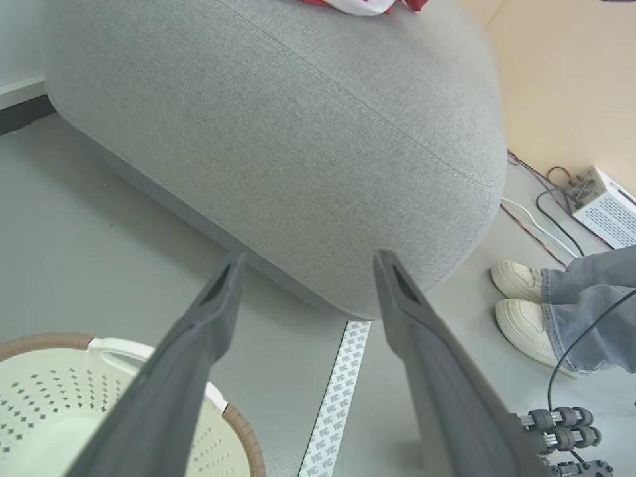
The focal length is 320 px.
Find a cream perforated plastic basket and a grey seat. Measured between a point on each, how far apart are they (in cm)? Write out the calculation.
Cream perforated plastic basket: pixel (6, 421), depth ≈ 25.5 cm
Grey seat: pixel (295, 116), depth ≈ 31.0 cm
Gap across the image ≈ 36.5 cm
Depth gap = 31.0 − 25.5 = 5.5 cm
Total distance = √(gap across the image² + depth gap²) = √(36.5² + 5.5²) = 36.9 cm
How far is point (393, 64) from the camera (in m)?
0.332
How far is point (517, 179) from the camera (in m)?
1.216
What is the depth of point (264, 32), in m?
0.299
